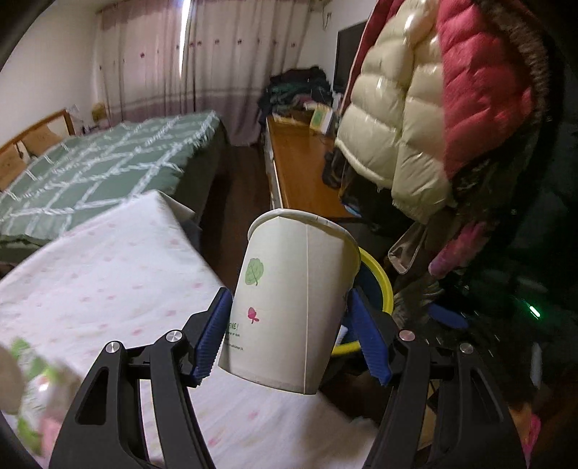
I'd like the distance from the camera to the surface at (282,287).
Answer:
96 mm or so.
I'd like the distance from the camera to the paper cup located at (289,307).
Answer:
92 mm or so.
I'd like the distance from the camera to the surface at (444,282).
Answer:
374 mm or so.
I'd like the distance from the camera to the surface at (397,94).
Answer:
304 mm or so.
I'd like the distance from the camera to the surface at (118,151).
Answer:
1095 mm or so.
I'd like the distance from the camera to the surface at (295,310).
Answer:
92 mm or so.
